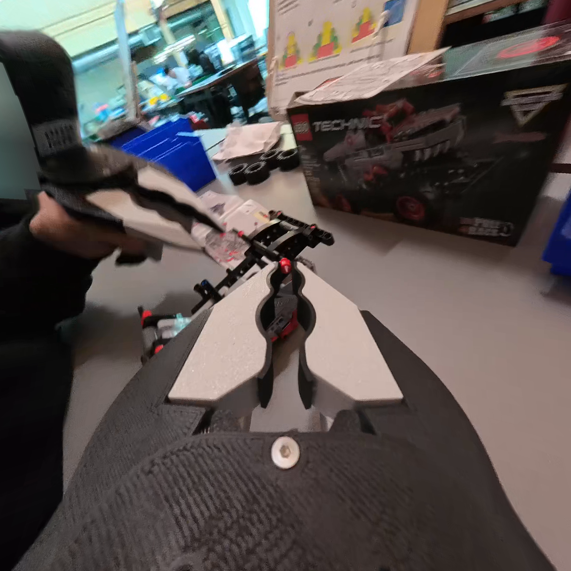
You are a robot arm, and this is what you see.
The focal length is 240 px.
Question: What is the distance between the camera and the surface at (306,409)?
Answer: 19.1 centimeters from the camera.

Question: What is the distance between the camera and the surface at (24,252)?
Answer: 26.8 centimeters from the camera.

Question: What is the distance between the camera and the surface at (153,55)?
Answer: 444.9 centimeters from the camera.

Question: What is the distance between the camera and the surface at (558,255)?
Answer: 17.5 centimeters from the camera.

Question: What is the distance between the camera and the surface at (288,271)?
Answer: 14.3 centimeters from the camera.

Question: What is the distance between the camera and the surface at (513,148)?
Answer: 18.1 centimeters from the camera.

